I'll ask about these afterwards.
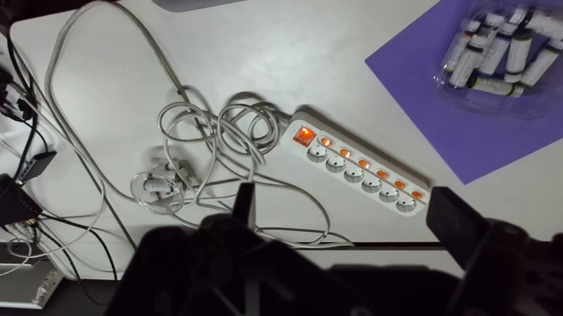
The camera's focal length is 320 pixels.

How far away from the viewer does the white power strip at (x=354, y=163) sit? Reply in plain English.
Close to 61.2 centimetres.
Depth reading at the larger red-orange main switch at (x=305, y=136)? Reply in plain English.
Roughly 59.4 centimetres from the viewpoint.
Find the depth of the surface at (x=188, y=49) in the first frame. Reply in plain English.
57.1 centimetres.
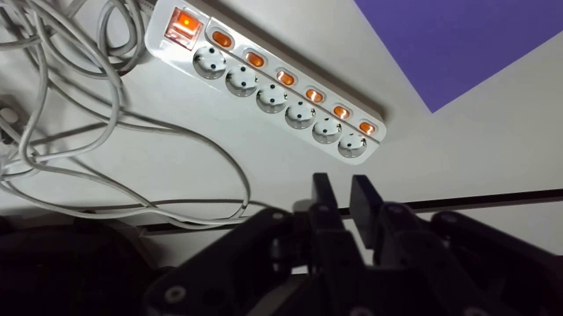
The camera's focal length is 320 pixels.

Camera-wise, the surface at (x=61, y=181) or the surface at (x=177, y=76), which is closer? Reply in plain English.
The surface at (x=177, y=76) is closer to the camera.
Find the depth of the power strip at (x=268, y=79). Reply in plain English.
38.3 centimetres, roughly.
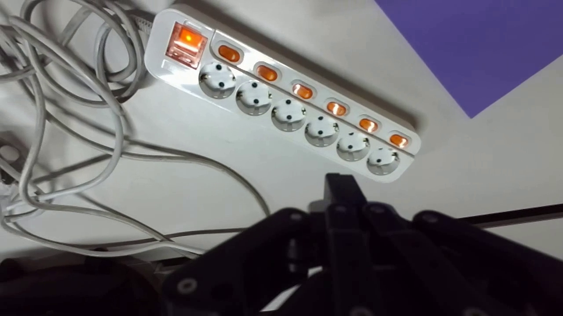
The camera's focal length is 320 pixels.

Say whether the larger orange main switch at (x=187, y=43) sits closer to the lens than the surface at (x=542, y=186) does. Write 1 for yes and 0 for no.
1
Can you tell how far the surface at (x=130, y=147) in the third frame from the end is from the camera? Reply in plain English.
It's 71.4 centimetres away.
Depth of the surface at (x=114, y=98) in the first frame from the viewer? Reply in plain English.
64.9 centimetres.
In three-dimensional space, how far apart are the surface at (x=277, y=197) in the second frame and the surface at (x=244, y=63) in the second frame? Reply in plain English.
About 24.9 centimetres, straight-line.
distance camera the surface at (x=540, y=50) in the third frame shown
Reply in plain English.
It's about 34.9 centimetres away.
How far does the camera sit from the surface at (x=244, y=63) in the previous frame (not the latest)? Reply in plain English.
It's roughly 37.4 centimetres from the lens.
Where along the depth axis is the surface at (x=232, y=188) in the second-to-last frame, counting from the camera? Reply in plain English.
About 53.6 centimetres.
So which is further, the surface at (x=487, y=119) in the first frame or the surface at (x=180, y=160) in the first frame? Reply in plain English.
The surface at (x=180, y=160) in the first frame, by depth.
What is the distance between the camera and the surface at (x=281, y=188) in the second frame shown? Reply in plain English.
I'd say 53.5 centimetres.
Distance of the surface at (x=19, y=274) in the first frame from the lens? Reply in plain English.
About 100.9 centimetres from the camera.
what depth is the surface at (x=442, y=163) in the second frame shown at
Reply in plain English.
49.9 centimetres from the camera.
